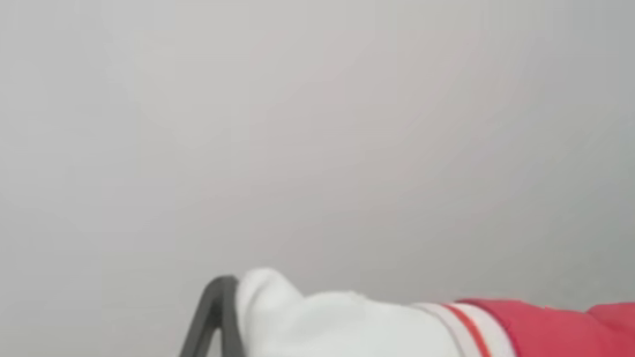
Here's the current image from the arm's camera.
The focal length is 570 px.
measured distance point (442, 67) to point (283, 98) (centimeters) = 10.5
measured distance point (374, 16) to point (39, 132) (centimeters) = 19.2
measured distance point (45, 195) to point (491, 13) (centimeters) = 28.1
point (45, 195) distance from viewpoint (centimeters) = 29.6
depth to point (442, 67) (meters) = 0.367
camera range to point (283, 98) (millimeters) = 330
